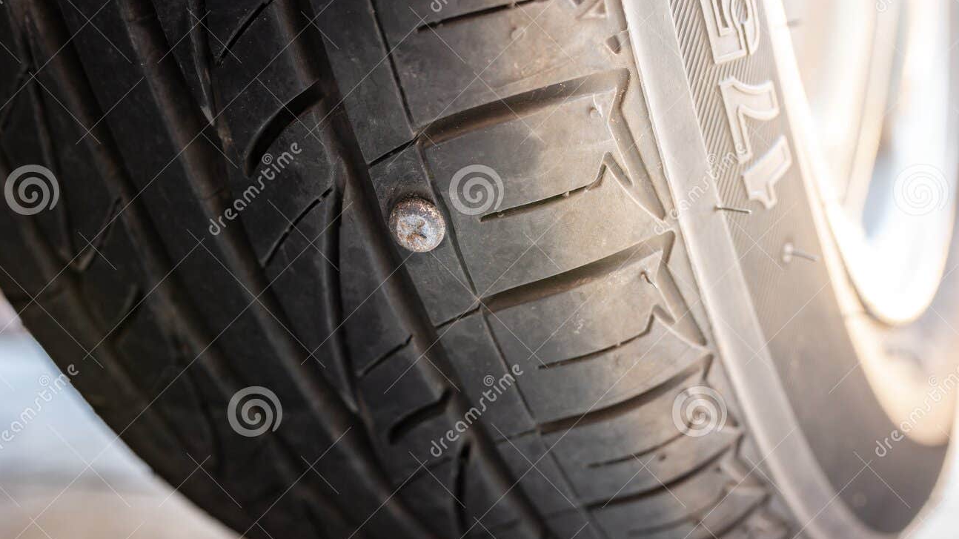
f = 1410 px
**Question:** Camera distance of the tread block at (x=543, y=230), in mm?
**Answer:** Around 230 millimetres

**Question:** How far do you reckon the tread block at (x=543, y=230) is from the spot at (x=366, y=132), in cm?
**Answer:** Around 3.3 centimetres

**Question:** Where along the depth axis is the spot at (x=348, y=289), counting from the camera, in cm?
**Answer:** Around 24.5 centimetres

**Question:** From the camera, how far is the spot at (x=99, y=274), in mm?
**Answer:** Around 263 millimetres

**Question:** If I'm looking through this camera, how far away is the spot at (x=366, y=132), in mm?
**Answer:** Around 229 millimetres

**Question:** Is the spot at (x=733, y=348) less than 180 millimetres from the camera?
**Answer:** No

